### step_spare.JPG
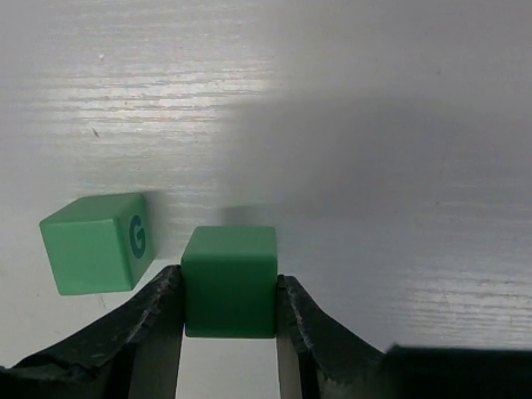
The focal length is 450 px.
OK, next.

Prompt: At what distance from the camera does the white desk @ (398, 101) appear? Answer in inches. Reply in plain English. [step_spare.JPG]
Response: The white desk @ (398, 101) appears at a camera distance of 6.5 in.

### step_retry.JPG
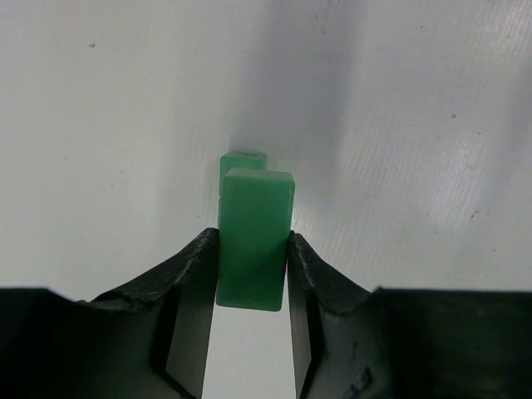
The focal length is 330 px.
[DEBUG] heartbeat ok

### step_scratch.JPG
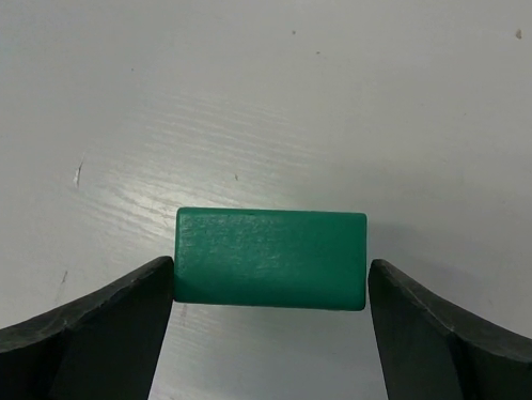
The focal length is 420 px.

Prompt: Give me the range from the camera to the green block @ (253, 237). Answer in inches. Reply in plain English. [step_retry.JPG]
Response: The z-distance from the camera to the green block @ (253, 237) is 5.4 in.

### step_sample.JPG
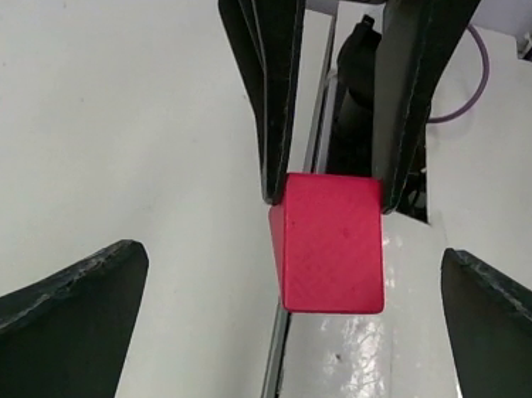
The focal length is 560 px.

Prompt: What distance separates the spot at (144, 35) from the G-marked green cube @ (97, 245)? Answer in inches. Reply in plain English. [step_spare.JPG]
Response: The direct distance between the spot at (144, 35) and the G-marked green cube @ (97, 245) works out to 3.1 in.

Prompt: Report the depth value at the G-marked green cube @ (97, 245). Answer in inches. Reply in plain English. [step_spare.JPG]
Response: The range from the camera to the G-marked green cube @ (97, 245) is 6.1 in.

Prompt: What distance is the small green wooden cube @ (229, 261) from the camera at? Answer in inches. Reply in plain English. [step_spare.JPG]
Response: The estimated depth of the small green wooden cube @ (229, 261) from the camera is 5.5 in.

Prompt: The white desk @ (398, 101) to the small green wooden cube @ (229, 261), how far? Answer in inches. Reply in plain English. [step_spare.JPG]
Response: distance from the white desk @ (398, 101) to the small green wooden cube @ (229, 261) is roughly 3.3 in

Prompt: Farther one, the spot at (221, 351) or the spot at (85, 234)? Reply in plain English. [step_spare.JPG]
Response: Comparing the spot at (221, 351) with the spot at (85, 234), the object at greater depth is the spot at (221, 351).

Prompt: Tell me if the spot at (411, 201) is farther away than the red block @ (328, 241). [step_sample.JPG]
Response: Yes.

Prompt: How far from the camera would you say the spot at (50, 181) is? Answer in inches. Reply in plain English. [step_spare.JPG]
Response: The spot at (50, 181) appears at a camera distance of 7.2 in.

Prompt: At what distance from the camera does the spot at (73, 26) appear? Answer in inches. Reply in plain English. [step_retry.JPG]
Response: The camera sees the spot at (73, 26) at a depth of 9.4 in.

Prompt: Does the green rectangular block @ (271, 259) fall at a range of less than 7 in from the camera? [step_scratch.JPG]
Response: Yes.

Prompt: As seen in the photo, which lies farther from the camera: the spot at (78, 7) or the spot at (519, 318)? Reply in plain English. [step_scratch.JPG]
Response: When the spot at (78, 7) and the spot at (519, 318) are compared by camera distance, the farther is the spot at (78, 7).

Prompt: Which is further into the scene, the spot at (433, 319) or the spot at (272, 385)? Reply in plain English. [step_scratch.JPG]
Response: Between the spot at (433, 319) and the spot at (272, 385), the object deeper in the scene is the spot at (272, 385).

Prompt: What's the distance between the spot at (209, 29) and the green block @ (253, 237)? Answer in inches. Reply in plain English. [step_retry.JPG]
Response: As the crow flies, the spot at (209, 29) to the green block @ (253, 237) is 6.7 in.

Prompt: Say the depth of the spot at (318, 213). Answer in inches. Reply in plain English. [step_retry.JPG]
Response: In camera coordinates, the spot at (318, 213) has a depth of 10.3 in.

